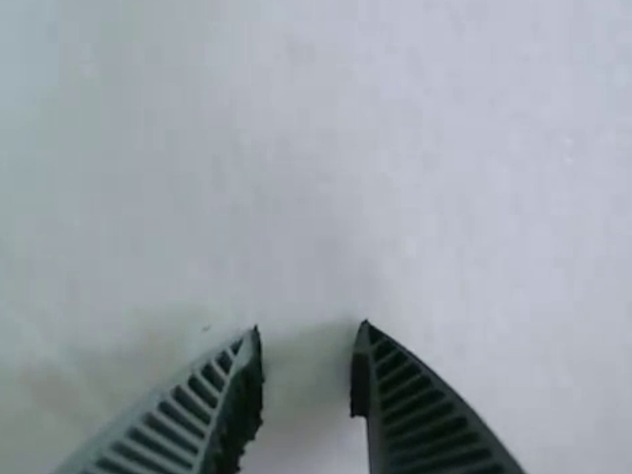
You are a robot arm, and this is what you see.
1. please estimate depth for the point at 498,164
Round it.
approx. 15 centimeters
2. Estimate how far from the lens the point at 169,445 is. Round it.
approx. 9 centimeters
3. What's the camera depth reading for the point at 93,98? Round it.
approx. 14 centimeters
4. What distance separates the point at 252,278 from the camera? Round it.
approx. 14 centimeters
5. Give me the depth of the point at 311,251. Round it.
approx. 14 centimeters
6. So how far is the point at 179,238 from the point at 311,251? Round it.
approx. 3 centimeters
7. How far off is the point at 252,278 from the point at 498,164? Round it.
approx. 6 centimeters
